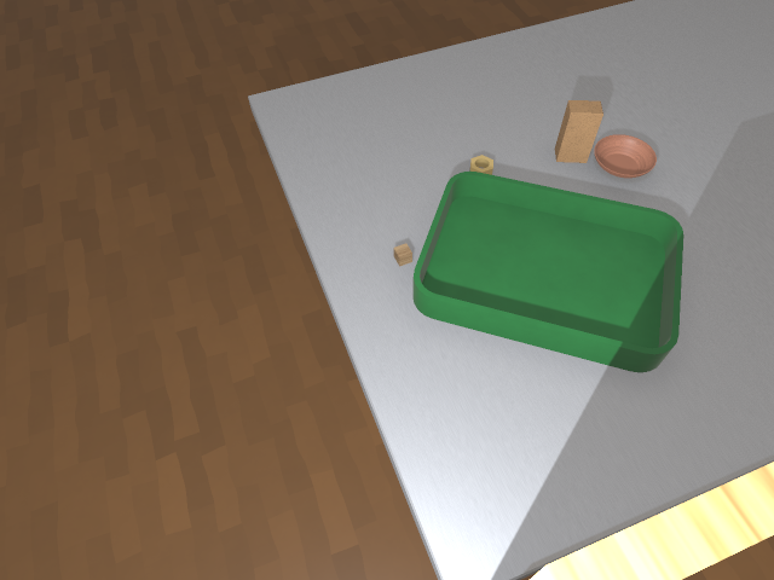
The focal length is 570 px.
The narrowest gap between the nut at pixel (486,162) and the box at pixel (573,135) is 99 millimeters.
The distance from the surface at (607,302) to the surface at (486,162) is 276 millimeters.
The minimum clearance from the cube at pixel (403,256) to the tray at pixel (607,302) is 15 millimeters.
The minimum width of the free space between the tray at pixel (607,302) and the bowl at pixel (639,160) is 76 millimeters.
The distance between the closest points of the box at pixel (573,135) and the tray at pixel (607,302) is 102 millimeters.
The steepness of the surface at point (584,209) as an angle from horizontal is 90 degrees.
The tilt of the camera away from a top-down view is 35 degrees.
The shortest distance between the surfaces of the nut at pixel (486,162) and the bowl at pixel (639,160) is 147 millimeters.
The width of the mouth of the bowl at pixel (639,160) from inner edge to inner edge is 85 millimeters.
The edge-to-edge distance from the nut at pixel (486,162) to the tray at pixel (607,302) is 30 millimeters.
